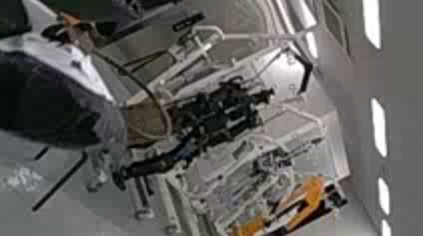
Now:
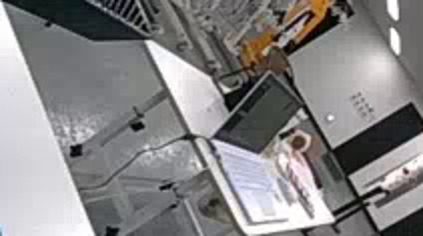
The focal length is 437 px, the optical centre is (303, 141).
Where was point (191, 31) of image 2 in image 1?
[183, 214]
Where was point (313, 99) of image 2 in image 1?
out of view
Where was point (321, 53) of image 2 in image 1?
out of view
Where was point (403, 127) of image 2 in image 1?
out of view
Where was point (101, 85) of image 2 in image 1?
out of view
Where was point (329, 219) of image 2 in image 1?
out of view
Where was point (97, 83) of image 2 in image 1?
out of view
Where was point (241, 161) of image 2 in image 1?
out of view
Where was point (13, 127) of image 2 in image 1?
out of view
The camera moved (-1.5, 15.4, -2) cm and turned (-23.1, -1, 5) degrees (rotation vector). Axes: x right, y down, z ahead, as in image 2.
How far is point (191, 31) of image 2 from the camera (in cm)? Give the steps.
In image 1: (183, 214)
Lens distortion: small
Without the rotation = (183, 214) rotated by (23.1, 1, -5) degrees = (189, 46)
Shift in y = 46 − 31 = 15 px
Pixels from centre = 46 − 141 = -95 px
Depth = (focal length × move down − pixels from centre × move ahead) ÷ shift = (437 × 15.4 − (-95) × (-2)) ÷ 15 = (6729.8 − 190) ÷ 15 = 6539.8 ÷ 15 = 436.0 cm
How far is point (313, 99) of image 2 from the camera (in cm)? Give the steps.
In image 1: out of view, so can't triangulate
Depth by eye ≈ 849.4 cm
